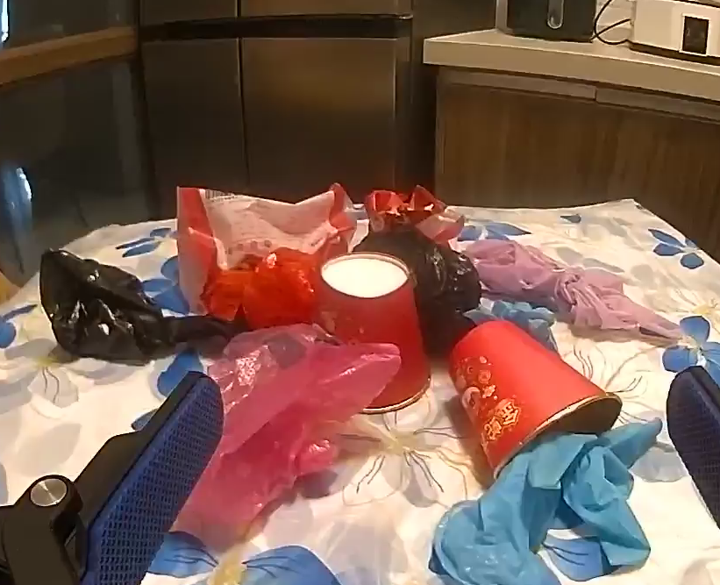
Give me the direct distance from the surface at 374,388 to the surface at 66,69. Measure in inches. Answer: 48.4in
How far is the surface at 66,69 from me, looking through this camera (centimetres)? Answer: 109.4cm
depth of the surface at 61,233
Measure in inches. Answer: 49.3in
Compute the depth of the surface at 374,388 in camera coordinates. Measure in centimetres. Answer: 28.4cm
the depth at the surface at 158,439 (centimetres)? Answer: 8.9cm
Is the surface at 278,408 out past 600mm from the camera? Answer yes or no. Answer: No
